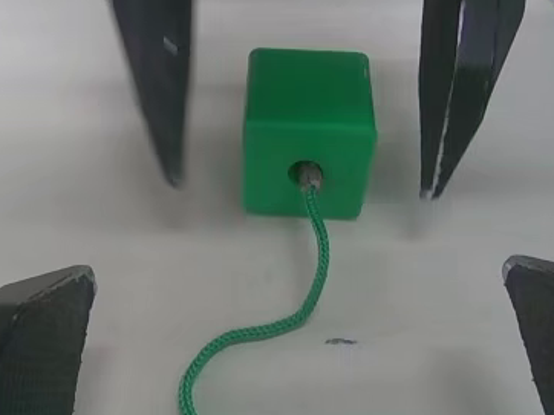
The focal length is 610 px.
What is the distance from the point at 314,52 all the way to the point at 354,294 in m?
0.058

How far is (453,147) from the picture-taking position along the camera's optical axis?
0.421 feet

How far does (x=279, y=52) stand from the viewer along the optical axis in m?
0.145

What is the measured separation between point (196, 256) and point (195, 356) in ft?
0.080

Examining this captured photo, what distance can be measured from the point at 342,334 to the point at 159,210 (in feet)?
0.169

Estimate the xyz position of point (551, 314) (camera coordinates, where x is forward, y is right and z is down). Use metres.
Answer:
(0.089, 0.040, 0.016)

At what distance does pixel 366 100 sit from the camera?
13.3 cm

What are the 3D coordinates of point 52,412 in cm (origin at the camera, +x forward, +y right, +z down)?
(7.9, -3.0, 2.8)

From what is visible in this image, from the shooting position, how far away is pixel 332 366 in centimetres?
11.6

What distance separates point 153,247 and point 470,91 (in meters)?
0.074

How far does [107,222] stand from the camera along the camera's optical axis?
13.8 centimetres

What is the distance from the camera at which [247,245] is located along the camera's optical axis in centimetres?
13.6

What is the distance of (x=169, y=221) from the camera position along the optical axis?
139mm

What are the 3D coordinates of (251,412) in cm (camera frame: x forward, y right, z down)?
(10.9, -0.5, 3.8)

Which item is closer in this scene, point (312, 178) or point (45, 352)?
point (45, 352)

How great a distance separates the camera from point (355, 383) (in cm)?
11.4

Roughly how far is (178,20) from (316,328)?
0.072 m

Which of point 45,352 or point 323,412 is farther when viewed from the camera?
point 323,412

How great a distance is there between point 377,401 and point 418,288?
1.10 inches

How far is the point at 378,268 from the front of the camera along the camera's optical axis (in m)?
0.132
